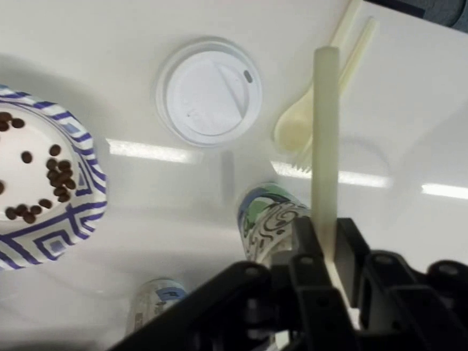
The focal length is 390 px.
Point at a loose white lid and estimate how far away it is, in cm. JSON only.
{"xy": [209, 93], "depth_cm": 31.7}
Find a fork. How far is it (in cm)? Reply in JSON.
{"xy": [357, 55], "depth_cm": 35.5}
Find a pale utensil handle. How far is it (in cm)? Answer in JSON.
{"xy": [326, 138], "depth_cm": 15.9}
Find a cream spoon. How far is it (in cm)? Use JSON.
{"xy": [295, 125], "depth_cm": 36.1}
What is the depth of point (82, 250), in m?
0.364
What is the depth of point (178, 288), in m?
0.397
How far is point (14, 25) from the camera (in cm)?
27.5
